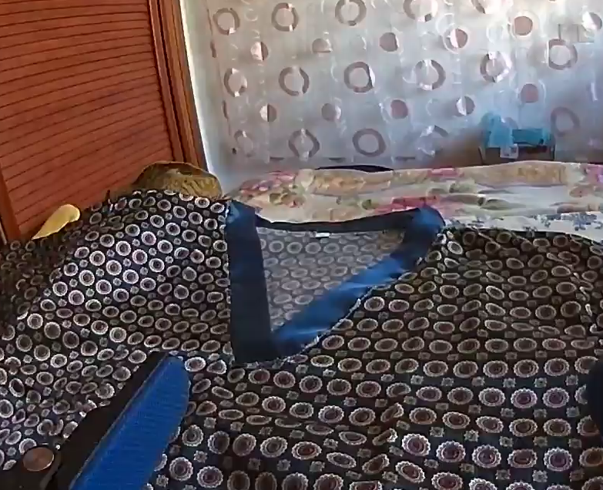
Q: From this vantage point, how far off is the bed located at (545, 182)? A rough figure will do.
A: Roughly 127 cm from the viewpoint.
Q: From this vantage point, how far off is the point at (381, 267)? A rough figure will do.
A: Roughly 45 cm from the viewpoint.
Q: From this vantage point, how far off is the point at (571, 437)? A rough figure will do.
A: Roughly 21 cm from the viewpoint.
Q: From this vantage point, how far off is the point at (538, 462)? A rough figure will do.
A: Roughly 20 cm from the viewpoint.
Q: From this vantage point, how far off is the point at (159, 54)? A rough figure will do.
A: Roughly 135 cm from the viewpoint.
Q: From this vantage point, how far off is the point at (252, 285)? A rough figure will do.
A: Roughly 46 cm from the viewpoint.
